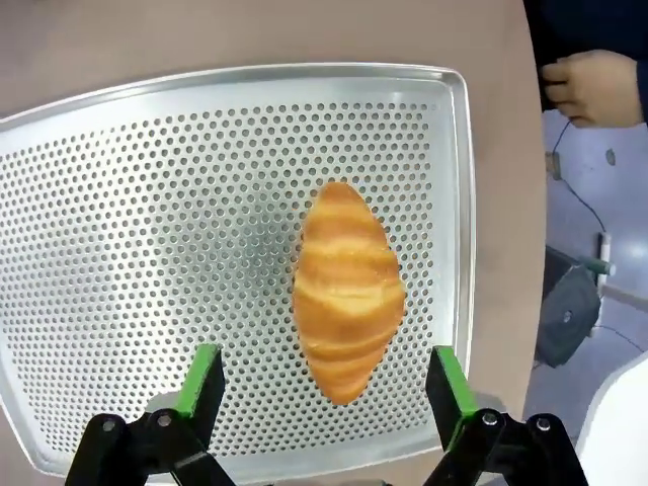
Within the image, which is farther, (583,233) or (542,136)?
(583,233)

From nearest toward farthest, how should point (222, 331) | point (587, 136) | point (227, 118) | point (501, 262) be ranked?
point (227, 118) < point (222, 331) < point (501, 262) < point (587, 136)

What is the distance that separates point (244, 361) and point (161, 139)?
0.162 m

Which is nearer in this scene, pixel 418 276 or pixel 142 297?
pixel 142 297

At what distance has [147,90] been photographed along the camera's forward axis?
0.660 ft

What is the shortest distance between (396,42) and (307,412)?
0.281 meters

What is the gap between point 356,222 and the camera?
0.208 m

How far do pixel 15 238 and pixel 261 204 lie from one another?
7.55 inches

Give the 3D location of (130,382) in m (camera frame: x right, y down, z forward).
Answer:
(-0.146, 0.099, 0.236)

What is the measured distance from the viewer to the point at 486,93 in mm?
243

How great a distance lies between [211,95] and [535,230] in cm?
26.7

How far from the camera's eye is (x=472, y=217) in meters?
0.247

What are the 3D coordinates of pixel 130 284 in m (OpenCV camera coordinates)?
(-0.132, 0.023, 0.225)

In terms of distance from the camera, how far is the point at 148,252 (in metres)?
0.225

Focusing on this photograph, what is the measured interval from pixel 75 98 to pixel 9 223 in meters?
0.109

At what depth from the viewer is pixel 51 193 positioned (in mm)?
204

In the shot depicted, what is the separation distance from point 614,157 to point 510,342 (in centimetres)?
165.6

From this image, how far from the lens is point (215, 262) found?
0.232 meters

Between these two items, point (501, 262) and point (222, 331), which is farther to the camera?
point (501, 262)

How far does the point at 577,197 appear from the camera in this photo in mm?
1300

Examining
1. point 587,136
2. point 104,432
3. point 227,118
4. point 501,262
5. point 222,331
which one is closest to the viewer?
point 104,432

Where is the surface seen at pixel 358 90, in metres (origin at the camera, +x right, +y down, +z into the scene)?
(0.023, -0.105, 0.227)

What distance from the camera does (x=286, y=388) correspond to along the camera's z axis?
25.6 cm
